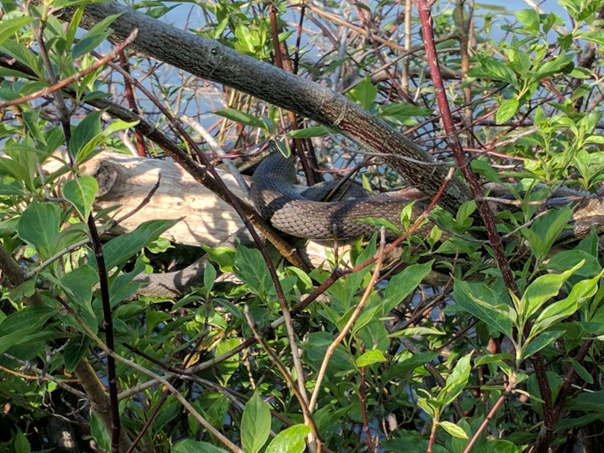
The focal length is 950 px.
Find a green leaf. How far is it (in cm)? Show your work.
Position in the image: (133, 241)
Edges: (91, 264), (179, 219)
Apparent span = √((179 - 91)² + (264 - 219)²) = 99 px
Physical span ≈ 11.7 cm
Distance from the camera = focal length · physical span / apparent span = 950 · 11.7 / 99 = 112.3 cm
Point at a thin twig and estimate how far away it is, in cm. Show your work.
Position in the image: (282, 370)
Edges: (243, 307), (321, 438)
Apparent span = √((321 - 243)² + (438 - 307)²) = 152 px
Physical span ≈ 15.4 cm
Distance from the camera = focal length · physical span / apparent span = 950 · 15.4 / 152 = 96.2 cm
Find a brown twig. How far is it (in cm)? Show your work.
Position in the image: (349, 321)
Edges: (309, 408), (383, 228)
Apparent span = √((383 - 309)² + (408 - 228)²) = 195 px
Physical span ≈ 20.4 cm
Distance from the camera = focal length · physical span / apparent span = 950 · 20.4 / 195 = 99.4 cm
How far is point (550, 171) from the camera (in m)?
1.57
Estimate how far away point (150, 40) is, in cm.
134.7
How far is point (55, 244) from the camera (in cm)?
107.4
